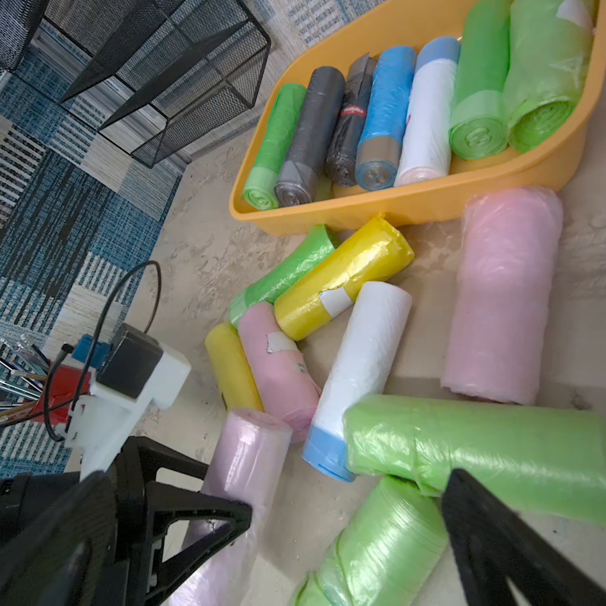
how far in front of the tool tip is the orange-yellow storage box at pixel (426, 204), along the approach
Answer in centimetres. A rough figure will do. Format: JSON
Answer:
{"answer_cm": 21}
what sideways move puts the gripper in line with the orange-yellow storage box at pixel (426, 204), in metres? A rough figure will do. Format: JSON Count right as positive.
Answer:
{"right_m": 0.12}
